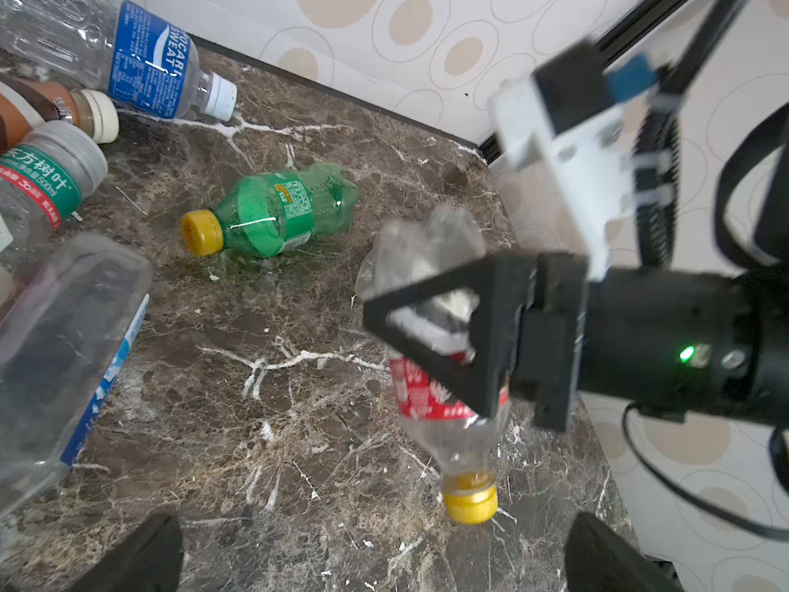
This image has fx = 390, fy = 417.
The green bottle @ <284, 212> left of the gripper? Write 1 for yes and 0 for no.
1
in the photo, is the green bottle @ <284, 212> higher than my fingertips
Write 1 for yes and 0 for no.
1
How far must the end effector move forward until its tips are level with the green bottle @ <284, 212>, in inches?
9.6 inches
